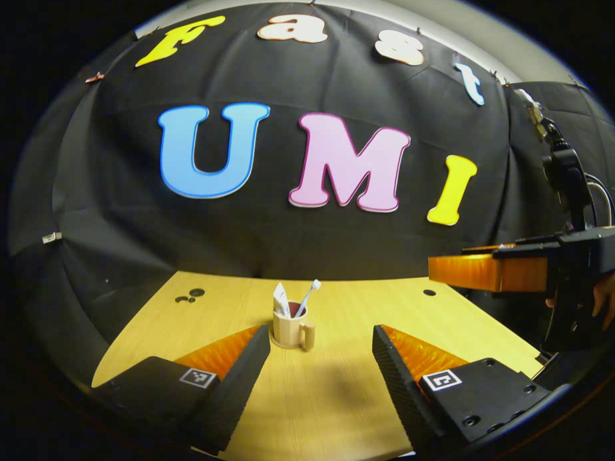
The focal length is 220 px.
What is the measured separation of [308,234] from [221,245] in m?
0.287

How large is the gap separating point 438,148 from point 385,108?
0.242m

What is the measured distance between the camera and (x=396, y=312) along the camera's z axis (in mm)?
563

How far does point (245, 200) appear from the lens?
1.983ft

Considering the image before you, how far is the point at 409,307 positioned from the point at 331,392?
0.422 metres

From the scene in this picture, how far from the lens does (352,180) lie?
1.998ft

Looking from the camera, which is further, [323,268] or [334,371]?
[323,268]

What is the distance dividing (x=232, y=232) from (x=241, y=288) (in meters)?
0.204

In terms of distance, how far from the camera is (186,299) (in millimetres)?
529

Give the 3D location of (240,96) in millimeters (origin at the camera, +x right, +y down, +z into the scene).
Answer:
(-205, -445, 486)

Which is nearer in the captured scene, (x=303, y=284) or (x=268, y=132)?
(x=268, y=132)

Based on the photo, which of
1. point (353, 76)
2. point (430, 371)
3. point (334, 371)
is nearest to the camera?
point (430, 371)

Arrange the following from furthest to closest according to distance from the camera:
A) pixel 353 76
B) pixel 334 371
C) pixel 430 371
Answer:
pixel 353 76 > pixel 334 371 > pixel 430 371

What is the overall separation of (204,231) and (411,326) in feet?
2.306

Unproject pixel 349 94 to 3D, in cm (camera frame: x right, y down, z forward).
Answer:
(11.4, -47.1, 51.4)

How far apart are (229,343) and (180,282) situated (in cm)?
63.6

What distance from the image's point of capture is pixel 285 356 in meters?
0.381

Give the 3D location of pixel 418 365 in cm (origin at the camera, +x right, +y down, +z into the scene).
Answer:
(5.9, 8.4, 8.2)

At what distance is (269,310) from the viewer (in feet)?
1.791

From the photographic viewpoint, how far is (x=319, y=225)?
656 mm

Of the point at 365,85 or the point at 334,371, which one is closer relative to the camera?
the point at 334,371

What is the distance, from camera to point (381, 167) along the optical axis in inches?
23.68

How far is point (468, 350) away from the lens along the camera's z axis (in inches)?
14.08
